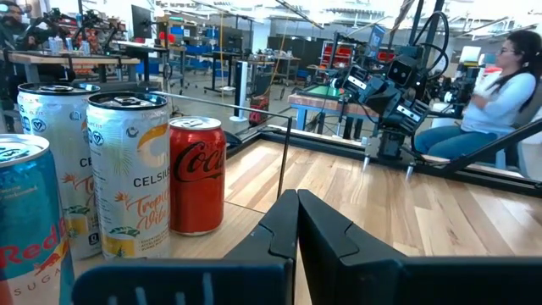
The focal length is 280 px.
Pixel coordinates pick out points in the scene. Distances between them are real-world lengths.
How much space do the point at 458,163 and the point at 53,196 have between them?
0.78 m

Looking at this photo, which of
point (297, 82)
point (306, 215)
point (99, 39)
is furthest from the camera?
point (297, 82)

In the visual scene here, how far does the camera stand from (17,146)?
158 mm

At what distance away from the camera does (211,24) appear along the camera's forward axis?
4692 millimetres

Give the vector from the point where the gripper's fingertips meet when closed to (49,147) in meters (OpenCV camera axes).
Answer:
(-0.145, -0.023, 0.055)

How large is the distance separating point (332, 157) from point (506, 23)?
4.38m

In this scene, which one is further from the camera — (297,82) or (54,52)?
(297,82)

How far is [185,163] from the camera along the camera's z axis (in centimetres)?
26.8

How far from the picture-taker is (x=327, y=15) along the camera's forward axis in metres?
4.20

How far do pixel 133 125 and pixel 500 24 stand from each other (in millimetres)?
4888

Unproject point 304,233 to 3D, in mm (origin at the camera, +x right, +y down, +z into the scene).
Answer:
(10, 25, 87)

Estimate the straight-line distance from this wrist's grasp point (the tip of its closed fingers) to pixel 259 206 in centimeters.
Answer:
36.9

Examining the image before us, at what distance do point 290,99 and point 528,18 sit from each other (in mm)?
3766

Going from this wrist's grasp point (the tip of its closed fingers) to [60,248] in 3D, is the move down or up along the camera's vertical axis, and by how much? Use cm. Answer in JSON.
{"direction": "down", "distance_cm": 4.2}

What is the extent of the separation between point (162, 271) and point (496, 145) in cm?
79.5

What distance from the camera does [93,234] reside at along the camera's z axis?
25.1 cm

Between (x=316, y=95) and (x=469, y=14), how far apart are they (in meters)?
3.28

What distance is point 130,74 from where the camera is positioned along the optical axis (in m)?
3.62

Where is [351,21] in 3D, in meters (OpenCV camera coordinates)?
(1.200, -2.023, 4.138)

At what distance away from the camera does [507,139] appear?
2.013 ft

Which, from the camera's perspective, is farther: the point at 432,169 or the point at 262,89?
the point at 262,89

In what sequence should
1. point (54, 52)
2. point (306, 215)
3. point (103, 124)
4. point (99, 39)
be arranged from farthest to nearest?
point (99, 39) > point (54, 52) > point (103, 124) > point (306, 215)

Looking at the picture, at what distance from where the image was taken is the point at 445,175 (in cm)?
68.1

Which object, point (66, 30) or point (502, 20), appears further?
point (502, 20)

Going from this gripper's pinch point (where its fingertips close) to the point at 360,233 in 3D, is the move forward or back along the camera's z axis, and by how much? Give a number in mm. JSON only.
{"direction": "back", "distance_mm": 40}

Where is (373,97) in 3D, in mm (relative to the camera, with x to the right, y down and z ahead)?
(199, -113, 540)

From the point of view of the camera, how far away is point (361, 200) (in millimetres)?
525
